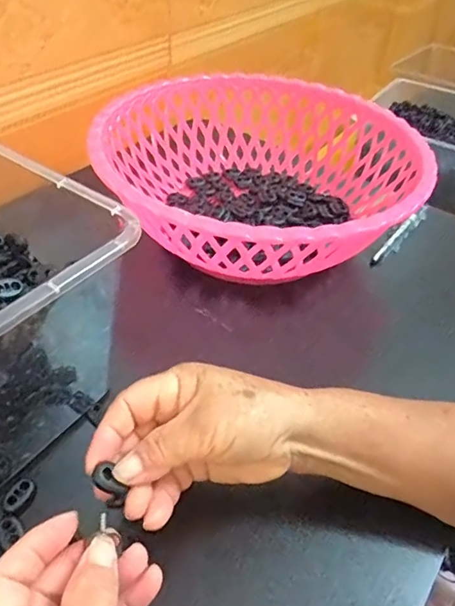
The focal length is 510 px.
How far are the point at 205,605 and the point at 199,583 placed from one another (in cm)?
1.4

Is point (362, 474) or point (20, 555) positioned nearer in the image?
point (20, 555)

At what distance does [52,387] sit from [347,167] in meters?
0.39

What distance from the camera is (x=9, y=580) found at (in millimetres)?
215

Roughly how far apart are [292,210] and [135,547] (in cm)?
35.6

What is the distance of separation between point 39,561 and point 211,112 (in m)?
0.48

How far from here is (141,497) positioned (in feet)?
0.86

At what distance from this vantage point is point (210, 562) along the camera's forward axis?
35.0 centimetres

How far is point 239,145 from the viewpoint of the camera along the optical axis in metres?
0.58

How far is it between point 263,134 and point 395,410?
1.264 ft

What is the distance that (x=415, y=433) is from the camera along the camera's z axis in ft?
0.93

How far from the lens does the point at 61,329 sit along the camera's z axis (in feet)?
0.95

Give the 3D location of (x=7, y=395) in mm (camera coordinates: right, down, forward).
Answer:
(-117, 49, 267)

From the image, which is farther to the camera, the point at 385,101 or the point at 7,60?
the point at 385,101

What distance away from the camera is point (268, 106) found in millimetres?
567

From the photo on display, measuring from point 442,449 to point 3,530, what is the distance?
25.4cm

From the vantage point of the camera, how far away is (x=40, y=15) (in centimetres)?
48.2

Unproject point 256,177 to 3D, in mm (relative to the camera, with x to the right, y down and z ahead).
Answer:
(32, -139, 558)

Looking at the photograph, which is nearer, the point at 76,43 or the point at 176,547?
the point at 176,547

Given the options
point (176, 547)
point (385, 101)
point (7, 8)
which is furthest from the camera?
point (385, 101)

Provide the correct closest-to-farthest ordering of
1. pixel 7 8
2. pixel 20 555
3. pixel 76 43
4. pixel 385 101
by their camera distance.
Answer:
pixel 20 555 → pixel 7 8 → pixel 76 43 → pixel 385 101

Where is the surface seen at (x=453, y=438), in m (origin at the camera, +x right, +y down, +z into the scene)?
(0.129, 0.077, 0.289)

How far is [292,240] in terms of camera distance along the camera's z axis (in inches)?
13.98
